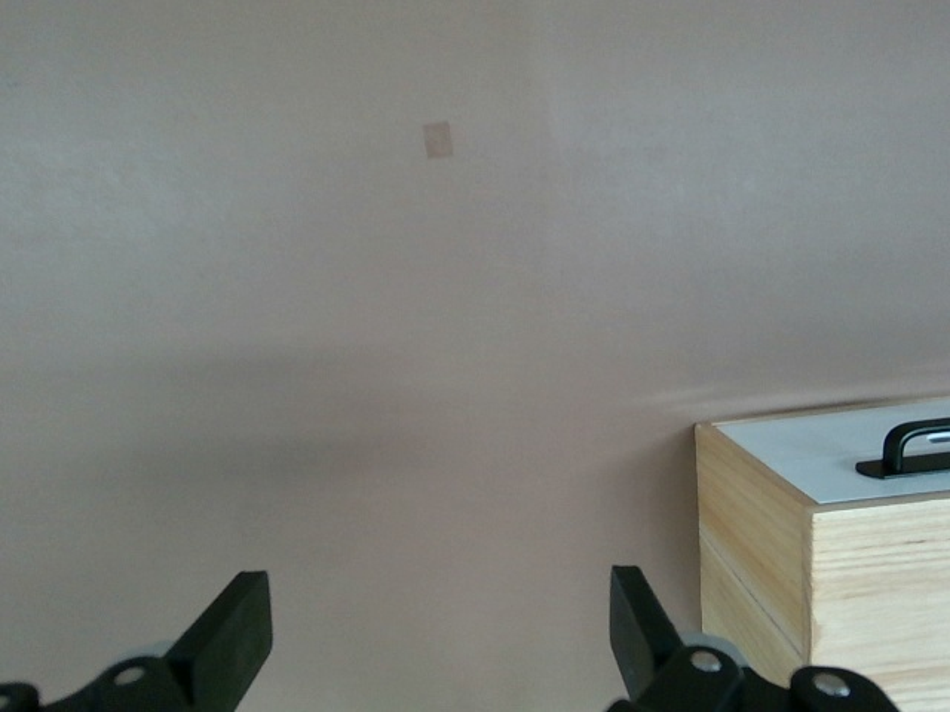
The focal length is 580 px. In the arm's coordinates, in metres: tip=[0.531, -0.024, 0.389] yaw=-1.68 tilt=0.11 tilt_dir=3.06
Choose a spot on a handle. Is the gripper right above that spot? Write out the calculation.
Handle: at (892, 466)
Spot straight below the gripper: (467, 342)
Gap right in the picture ≈ 0.311 m
Gap up in the picture ≈ -0.071 m
Picture right, in the arm's axes = (cos(yaw), sin(yaw)) = (cos(-1.68), sin(-1.68)) = (-0.109, -0.994)
Picture up, in the arm's axes = (-sin(yaw), cos(yaw)) = (0.994, -0.109)
Move = gap right × picture right + gap up × picture up = 0.311 × (-0.109, -0.994) + (-0.071) × (0.994, -0.109) = (-0.104, -0.301) m
New position = tip + move = (0.531, -0.024) + (-0.104, -0.301) = (0.427, -0.325) m
Distance to move = √((-0.104)² + (-0.301)²) = 0.318 m
Lined up (within 0.02 m)? 0.318 ≥ 0.02, so no
